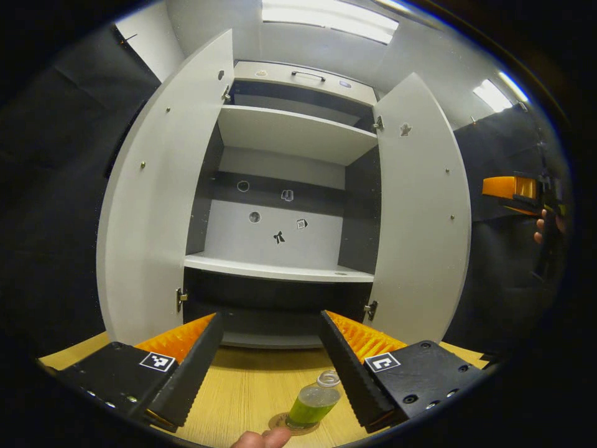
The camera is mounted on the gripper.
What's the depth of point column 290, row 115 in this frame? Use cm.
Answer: Estimated at 45.4 centimeters.
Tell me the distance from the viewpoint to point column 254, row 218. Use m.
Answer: Somewhere near 0.658 meters.
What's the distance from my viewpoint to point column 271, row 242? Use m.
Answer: Looks like 0.672 meters.
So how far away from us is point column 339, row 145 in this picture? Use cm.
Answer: 58.8 centimeters or so.
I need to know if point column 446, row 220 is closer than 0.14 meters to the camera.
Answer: No
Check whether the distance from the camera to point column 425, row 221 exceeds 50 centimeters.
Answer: No
